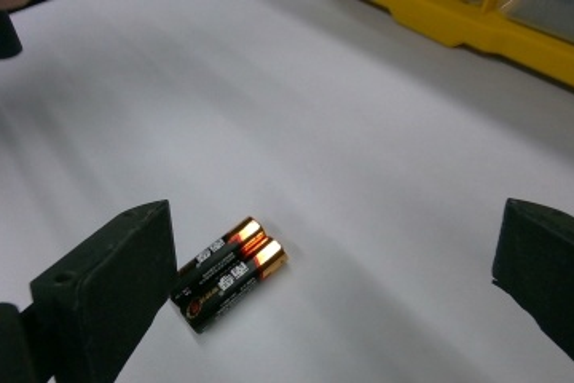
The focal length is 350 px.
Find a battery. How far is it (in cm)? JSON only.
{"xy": [214, 299], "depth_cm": 14.7}
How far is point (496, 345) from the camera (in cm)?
13.4
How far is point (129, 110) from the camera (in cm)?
23.0
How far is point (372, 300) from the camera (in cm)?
14.8
